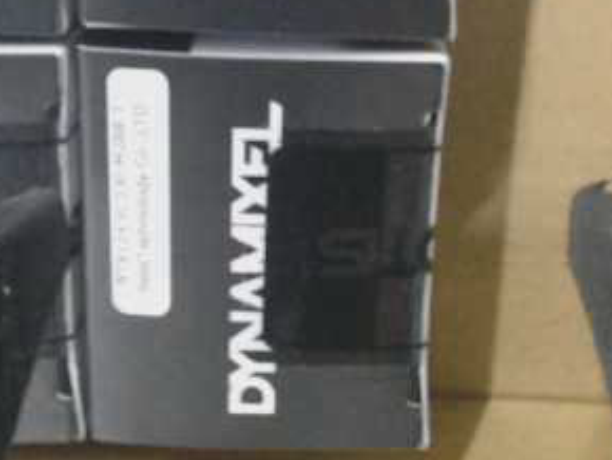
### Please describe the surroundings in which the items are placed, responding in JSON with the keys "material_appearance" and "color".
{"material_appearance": "cardboard", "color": "light brown"}

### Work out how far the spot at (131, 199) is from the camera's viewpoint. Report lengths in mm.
about 184 millimeters

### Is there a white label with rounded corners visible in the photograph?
Yes, a white label with rounded corners is visible.

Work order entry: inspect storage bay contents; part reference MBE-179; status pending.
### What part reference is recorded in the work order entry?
The part reference recorded in the work order entry is MBE-179.

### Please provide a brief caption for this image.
Dark printed packages against brown cardboard

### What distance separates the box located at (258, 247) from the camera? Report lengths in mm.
about 187 millimeters

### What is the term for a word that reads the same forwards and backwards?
A palindrome

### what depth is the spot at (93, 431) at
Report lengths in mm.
about 198 millimeters

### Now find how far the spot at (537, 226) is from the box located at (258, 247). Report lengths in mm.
about 74 millimeters

